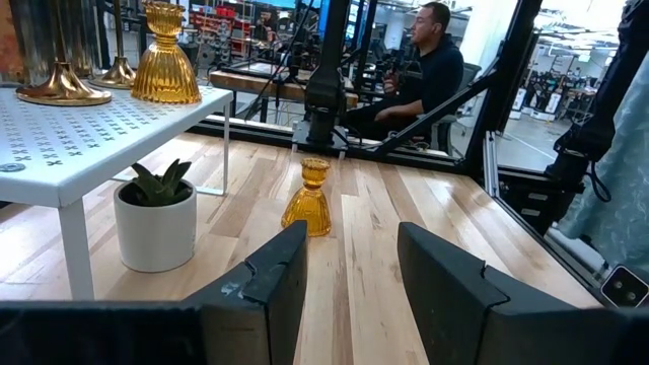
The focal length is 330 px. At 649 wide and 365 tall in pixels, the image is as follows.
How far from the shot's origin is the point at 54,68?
0.302 meters

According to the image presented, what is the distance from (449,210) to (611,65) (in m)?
0.494

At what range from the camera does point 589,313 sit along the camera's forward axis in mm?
38

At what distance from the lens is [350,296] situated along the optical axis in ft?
1.133

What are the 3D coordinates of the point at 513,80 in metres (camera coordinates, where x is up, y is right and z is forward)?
(0.237, 0.419, 0.733)

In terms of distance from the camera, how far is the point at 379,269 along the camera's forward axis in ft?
1.316

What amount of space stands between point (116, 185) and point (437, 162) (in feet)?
2.236

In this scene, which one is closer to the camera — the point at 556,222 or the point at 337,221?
the point at 337,221

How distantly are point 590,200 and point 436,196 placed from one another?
40.6 cm

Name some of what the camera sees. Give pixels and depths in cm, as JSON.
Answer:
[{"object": "table", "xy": [355, 243], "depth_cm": 44.5}]

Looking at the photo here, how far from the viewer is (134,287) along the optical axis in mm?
307

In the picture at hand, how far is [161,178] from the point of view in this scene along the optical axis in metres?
0.337

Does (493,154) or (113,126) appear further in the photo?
(493,154)

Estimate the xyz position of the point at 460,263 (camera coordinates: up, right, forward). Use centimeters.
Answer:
(-1.8, 3.1, 7.5)

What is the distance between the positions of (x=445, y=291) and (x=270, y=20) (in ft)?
9.235

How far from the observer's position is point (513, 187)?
831 mm

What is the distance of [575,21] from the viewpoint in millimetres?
3158

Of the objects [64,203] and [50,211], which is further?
[50,211]
